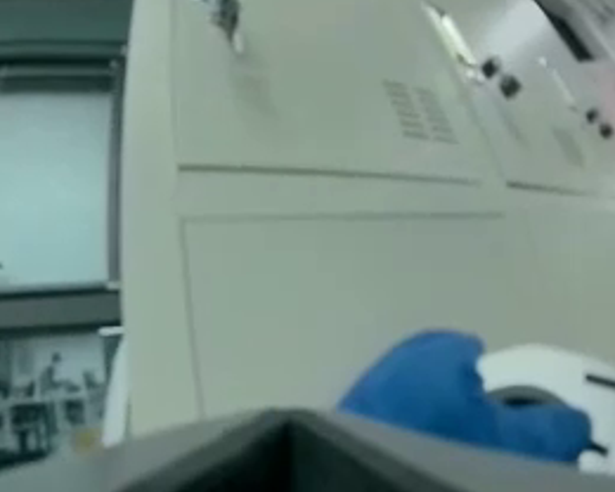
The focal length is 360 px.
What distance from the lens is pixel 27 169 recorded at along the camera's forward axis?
84.2 cm

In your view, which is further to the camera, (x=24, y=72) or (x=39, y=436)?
(x=24, y=72)

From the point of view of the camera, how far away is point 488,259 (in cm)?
26.5

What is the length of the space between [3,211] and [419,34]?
3.442 ft

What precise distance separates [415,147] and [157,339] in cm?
23.3

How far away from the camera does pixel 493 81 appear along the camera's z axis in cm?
39.4

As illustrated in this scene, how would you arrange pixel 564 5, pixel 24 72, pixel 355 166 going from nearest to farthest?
pixel 355 166 → pixel 24 72 → pixel 564 5

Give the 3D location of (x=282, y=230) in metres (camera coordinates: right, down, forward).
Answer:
(-0.014, -0.009, 0.201)

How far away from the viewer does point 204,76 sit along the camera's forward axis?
0.219 metres

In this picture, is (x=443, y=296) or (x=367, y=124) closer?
(x=443, y=296)

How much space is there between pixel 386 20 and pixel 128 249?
356 millimetres

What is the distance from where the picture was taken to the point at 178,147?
193mm

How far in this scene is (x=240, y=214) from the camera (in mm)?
194

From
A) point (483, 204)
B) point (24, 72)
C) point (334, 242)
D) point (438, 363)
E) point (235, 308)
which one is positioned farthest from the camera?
point (24, 72)

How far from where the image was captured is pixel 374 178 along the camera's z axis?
0.804ft

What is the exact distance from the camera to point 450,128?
12.19 inches

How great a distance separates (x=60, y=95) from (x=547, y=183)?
1.303m

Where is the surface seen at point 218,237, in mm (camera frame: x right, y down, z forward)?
(-47, -4, 184)

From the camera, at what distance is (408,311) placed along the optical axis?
0.709 ft

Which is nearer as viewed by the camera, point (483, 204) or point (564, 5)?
point (483, 204)

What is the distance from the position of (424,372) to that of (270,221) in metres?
0.114

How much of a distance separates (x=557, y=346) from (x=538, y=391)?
0.175 m

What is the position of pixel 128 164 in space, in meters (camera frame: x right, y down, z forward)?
(-0.097, -0.045, 0.177)
